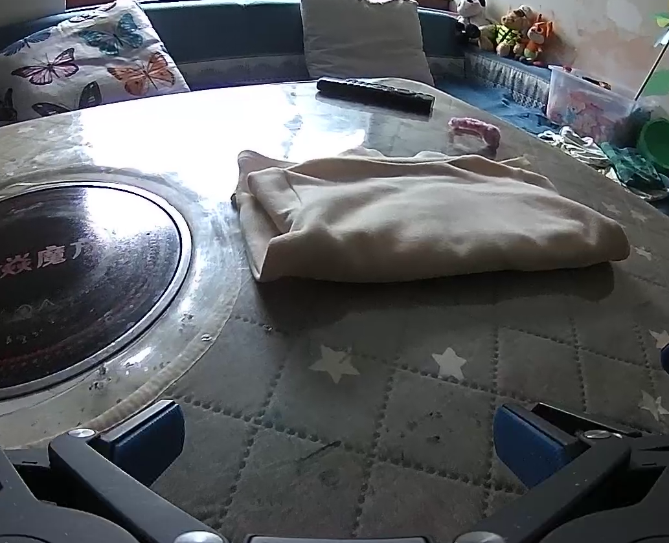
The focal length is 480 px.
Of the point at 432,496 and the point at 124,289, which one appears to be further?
the point at 124,289

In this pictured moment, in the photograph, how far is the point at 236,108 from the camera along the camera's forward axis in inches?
21.89

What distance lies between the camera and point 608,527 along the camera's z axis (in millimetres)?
54

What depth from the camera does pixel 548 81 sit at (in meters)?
1.85

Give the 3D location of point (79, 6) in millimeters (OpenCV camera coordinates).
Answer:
(-1115, -1177, 1675)

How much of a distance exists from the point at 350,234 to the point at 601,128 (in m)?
1.75

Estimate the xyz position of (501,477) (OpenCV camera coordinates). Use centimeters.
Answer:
(7.3, 8.9, 18.8)

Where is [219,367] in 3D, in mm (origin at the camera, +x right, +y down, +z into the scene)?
(-55, 46, 226)

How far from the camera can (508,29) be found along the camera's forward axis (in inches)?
81.48

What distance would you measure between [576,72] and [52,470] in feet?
7.59

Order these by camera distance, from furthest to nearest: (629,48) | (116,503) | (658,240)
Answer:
(629,48), (658,240), (116,503)

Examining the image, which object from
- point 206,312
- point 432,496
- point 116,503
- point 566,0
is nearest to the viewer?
point 116,503

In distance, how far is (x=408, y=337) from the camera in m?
0.26

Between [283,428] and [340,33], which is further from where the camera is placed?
[340,33]

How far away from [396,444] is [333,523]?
48 millimetres

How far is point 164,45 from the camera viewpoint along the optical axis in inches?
64.23

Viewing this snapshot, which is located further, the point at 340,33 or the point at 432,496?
the point at 340,33

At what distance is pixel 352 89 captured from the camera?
2.098 feet

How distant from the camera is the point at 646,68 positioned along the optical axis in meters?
1.57

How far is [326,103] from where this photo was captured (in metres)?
0.60

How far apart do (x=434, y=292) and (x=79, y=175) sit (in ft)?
1.05

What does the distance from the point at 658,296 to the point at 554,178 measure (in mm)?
202

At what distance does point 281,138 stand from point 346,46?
162.7 cm
